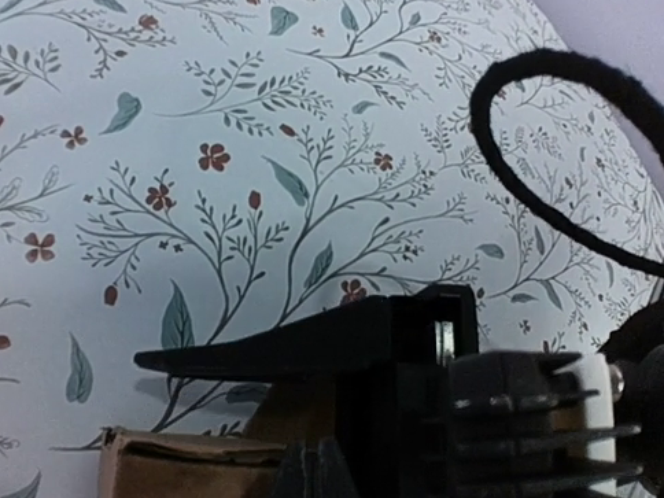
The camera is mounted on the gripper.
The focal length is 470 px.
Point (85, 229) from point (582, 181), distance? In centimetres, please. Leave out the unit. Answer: 41.5
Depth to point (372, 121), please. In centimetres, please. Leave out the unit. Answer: 28.3
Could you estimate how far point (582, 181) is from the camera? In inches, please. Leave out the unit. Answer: 15.9
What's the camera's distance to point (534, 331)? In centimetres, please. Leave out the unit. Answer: 29.2
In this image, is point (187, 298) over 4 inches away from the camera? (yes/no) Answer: yes
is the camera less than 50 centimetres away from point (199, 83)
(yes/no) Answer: yes
